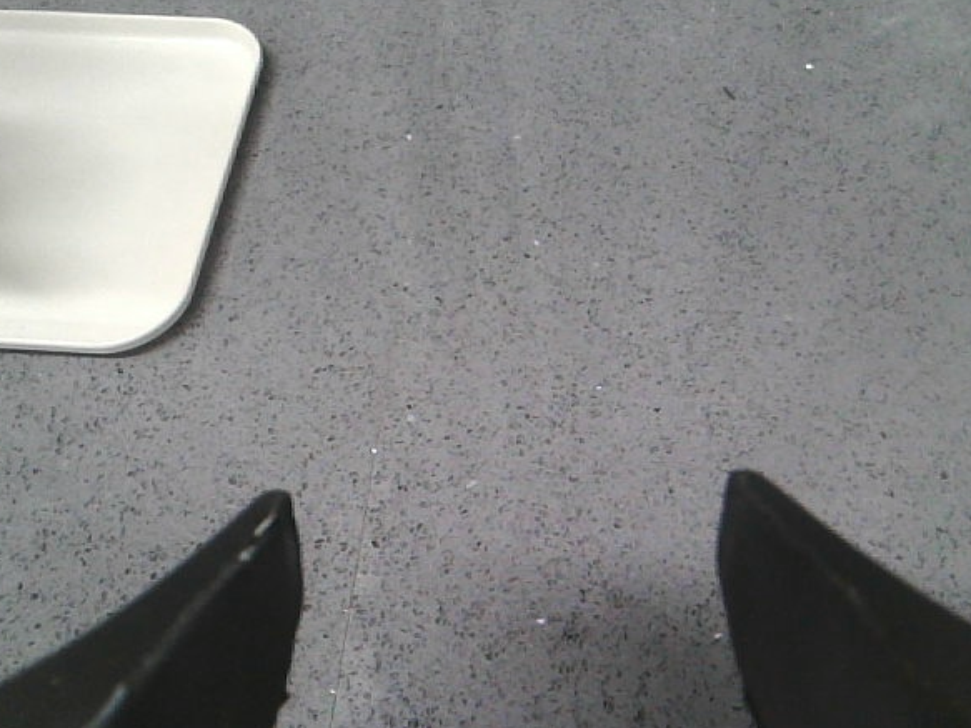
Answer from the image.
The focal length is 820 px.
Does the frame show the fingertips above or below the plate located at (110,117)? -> Below.
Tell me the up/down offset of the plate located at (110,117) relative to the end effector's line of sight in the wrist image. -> Up: 0.016 m.
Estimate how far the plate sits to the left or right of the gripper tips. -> Left: 0.218 m.
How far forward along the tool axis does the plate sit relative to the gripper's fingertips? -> 0.358 m.
